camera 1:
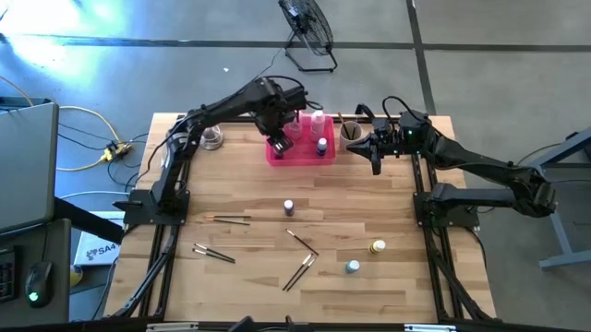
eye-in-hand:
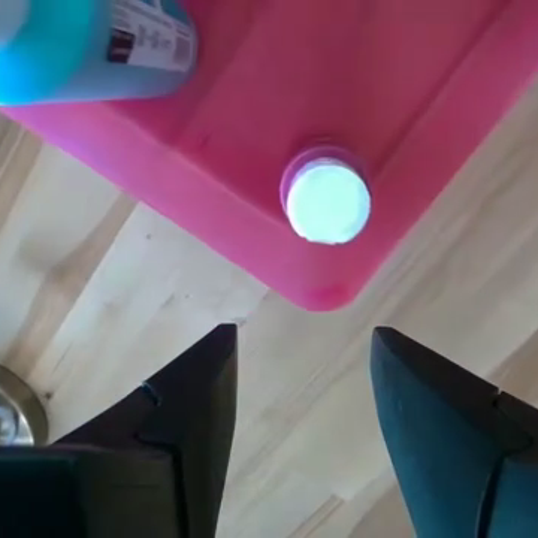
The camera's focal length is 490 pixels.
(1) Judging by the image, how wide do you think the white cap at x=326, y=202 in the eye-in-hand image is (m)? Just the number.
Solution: 0.027
